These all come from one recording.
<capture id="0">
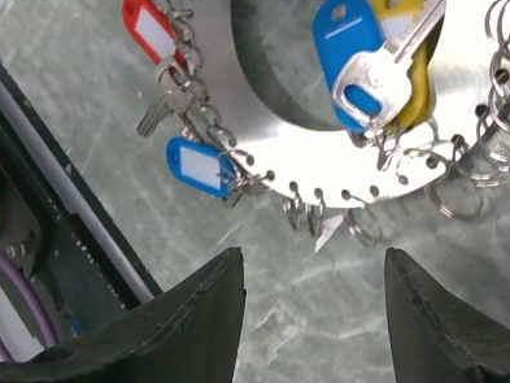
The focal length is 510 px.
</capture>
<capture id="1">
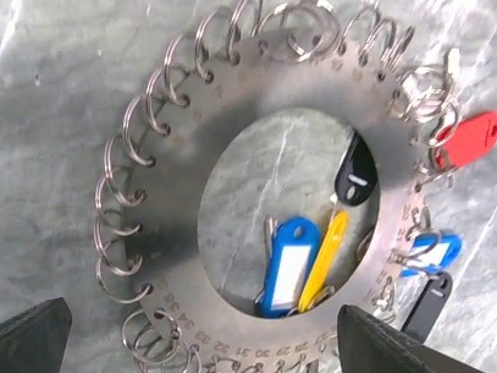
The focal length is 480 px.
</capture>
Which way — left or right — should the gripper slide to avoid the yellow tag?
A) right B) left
B) left
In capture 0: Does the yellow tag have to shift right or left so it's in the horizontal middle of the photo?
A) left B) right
A) left
